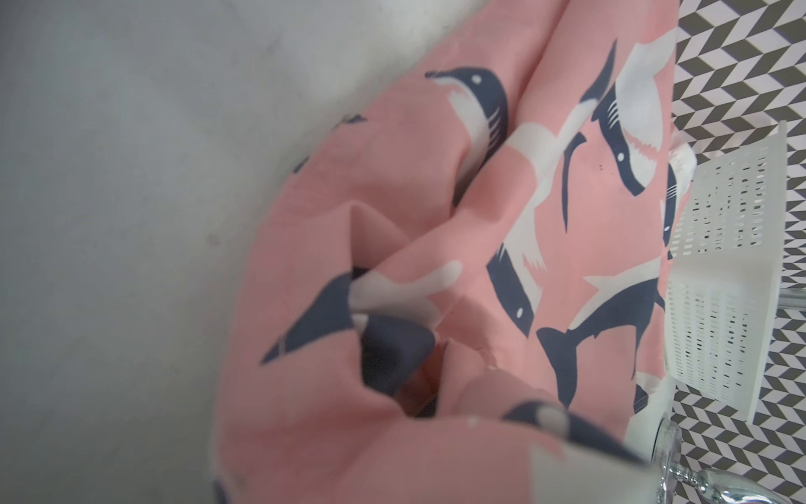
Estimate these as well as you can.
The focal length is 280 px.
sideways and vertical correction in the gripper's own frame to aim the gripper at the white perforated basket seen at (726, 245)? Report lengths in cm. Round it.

right by 35 cm, down by 4 cm

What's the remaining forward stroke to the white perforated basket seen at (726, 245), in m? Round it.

around 0.23 m

